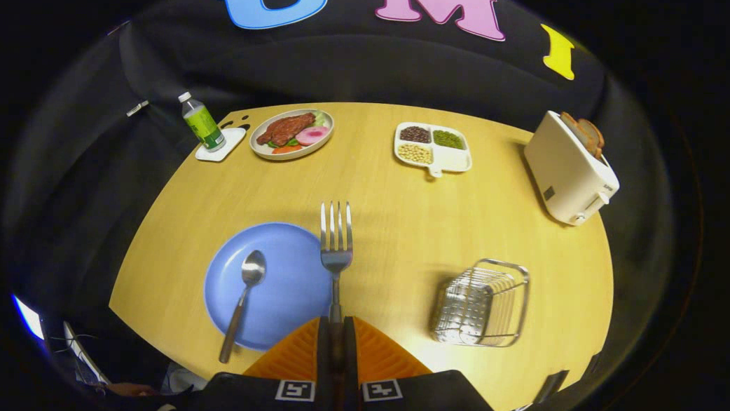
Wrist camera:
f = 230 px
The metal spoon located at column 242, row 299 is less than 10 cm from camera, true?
No.
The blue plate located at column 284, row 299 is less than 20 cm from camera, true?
No.
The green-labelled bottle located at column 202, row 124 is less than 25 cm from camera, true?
No.
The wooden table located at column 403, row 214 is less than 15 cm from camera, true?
No.
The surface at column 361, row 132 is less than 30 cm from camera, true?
No.
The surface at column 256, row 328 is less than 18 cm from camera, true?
No.
